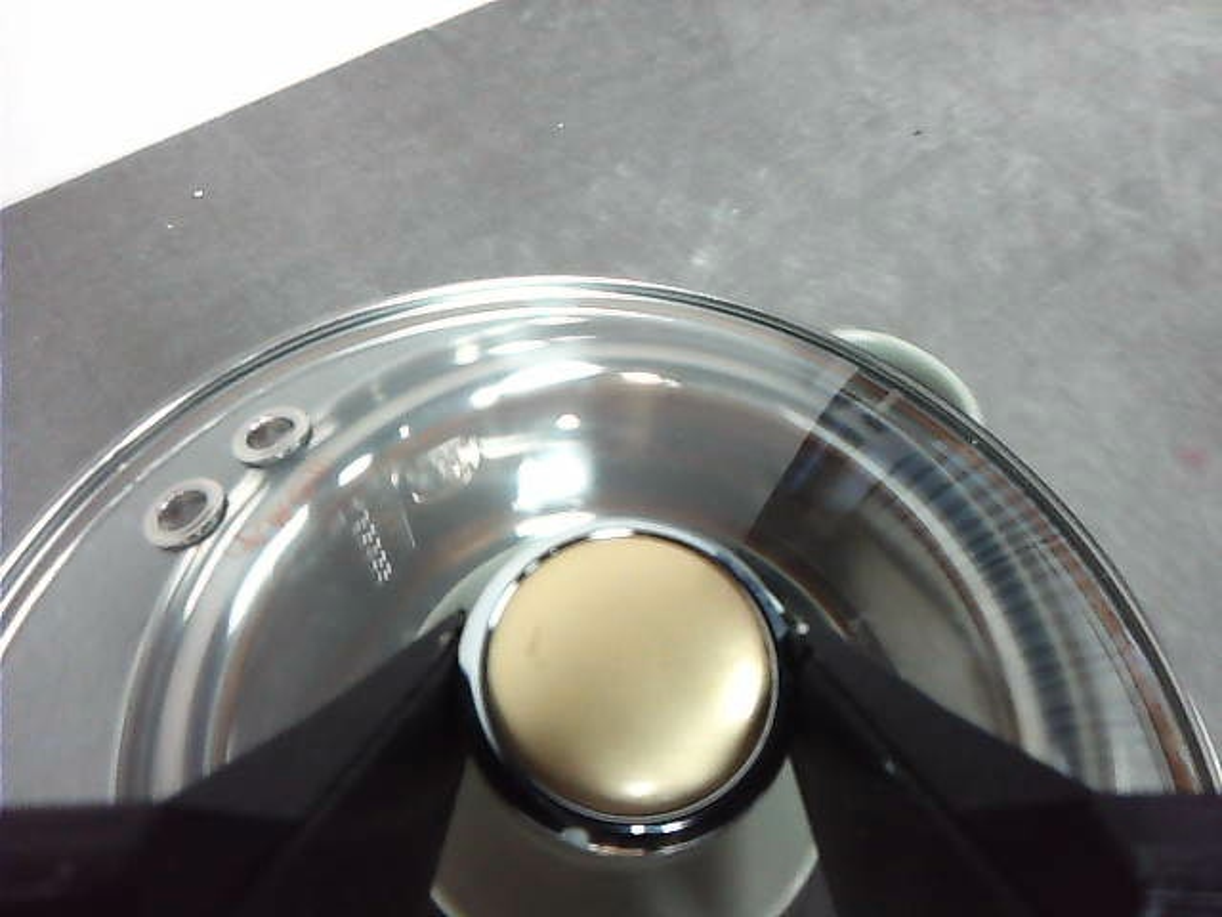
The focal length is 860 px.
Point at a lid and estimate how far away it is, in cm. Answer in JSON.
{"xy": [422, 459], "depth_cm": 20.0}
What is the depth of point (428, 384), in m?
0.20
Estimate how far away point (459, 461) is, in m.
0.20
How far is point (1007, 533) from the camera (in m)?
0.18
